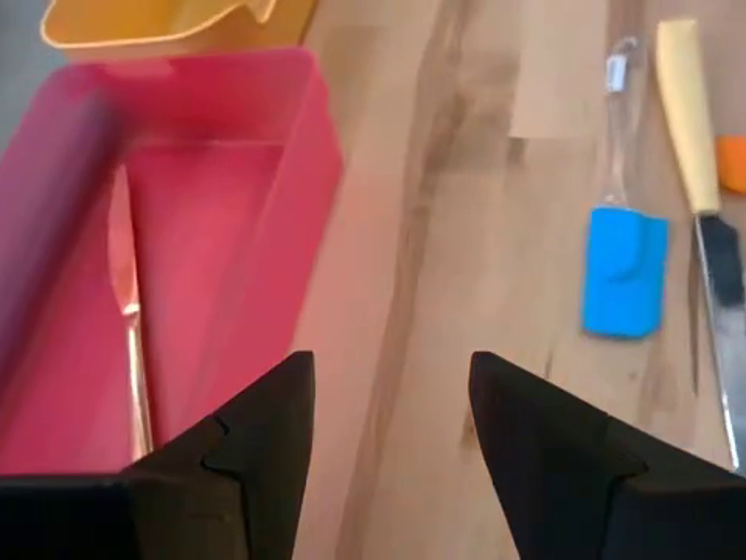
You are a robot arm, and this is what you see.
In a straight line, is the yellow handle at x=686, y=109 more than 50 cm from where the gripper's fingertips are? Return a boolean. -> false
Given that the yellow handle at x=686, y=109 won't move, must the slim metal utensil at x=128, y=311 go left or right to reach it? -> right
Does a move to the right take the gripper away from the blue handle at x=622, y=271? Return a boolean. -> false
